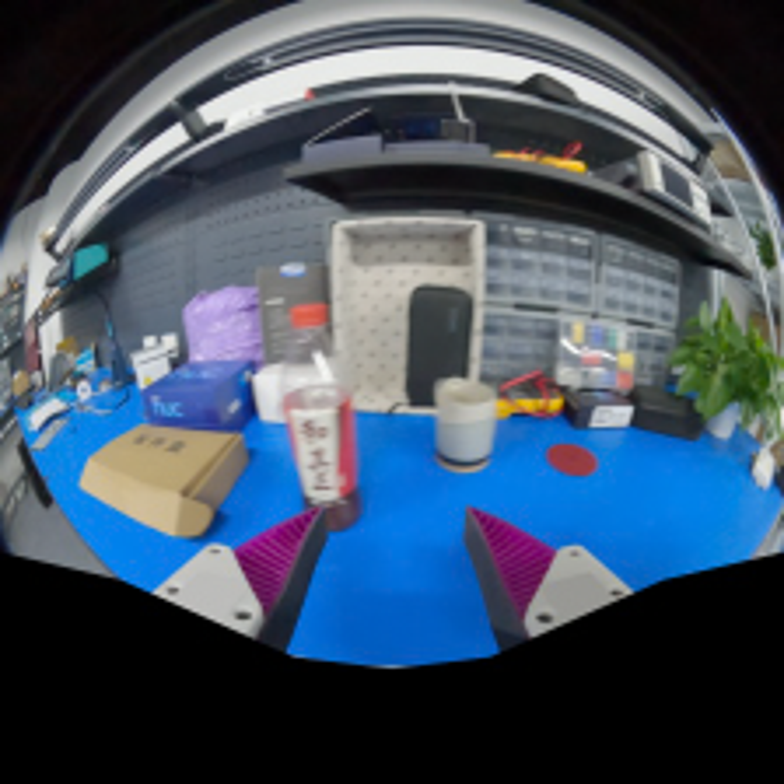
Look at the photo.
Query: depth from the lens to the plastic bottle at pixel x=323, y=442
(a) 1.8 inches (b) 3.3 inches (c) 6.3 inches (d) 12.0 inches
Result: (d) 12.0 inches
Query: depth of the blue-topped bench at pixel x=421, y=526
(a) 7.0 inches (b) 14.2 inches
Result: (b) 14.2 inches
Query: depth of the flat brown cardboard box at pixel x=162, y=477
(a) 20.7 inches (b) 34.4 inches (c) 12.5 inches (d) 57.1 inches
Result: (c) 12.5 inches
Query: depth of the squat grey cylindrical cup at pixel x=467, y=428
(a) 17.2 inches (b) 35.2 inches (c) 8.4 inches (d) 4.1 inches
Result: (a) 17.2 inches
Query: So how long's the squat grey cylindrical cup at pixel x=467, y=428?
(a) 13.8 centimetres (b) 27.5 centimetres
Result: (a) 13.8 centimetres
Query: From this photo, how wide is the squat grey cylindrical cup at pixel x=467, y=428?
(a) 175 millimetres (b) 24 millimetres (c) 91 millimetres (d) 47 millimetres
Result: (c) 91 millimetres
